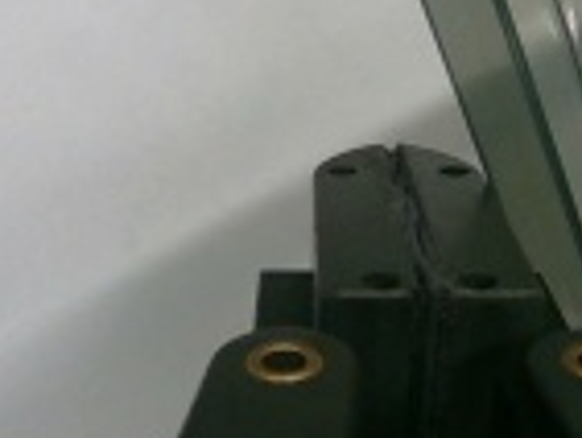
(1) How far does the camera sit from the spot at x=76, y=88?
[1] 0.56 m [2] 1.08 m [3] 0.29 m [4] 0.15 m
Solution: [4]
(2) From this vantage point, how far off is the spot at x=134, y=299?
[1] 0.04 m [2] 0.09 m [3] 0.14 m [4] 0.06 m
Solution: [3]
(3) Need depth of the spot at x=142, y=154 from the camera.
[1] 0.15 m [2] 0.10 m [3] 0.05 m [4] 0.07 m
Solution: [1]
(4) Which of these two is further from the camera: the spot at x=59, y=18, the spot at x=398, y=340?
[1] the spot at x=59, y=18 [2] the spot at x=398, y=340
Solution: [1]
(5) Not the pixel distance, the real one: how far is the spot at x=134, y=299 from the spot at x=59, y=18?
[1] 0.05 m [2] 0.03 m [3] 0.11 m [4] 0.23 m
Solution: [1]
(6) Camera-to-spot at x=315, y=138 range?
[1] 0.22 m [2] 0.10 m [3] 0.07 m [4] 0.15 m
Solution: [4]
